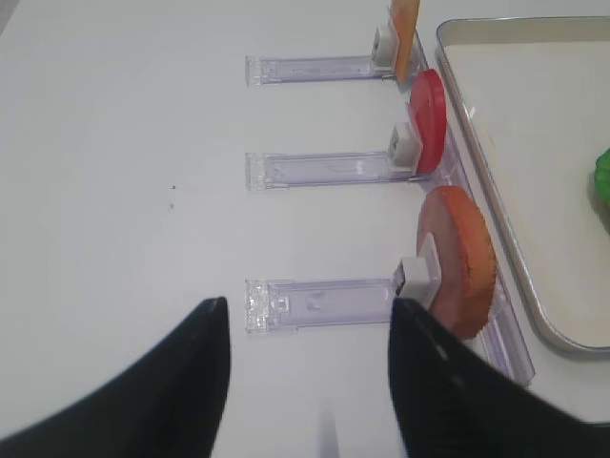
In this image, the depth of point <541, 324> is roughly 318 millimeters.
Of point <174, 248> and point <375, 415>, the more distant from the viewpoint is point <174, 248>.
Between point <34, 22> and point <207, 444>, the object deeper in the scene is point <34, 22>.
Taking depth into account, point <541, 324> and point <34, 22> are 597 millimeters apart.
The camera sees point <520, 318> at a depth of 330 millimeters.
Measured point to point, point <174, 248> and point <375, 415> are 189 millimeters apart.
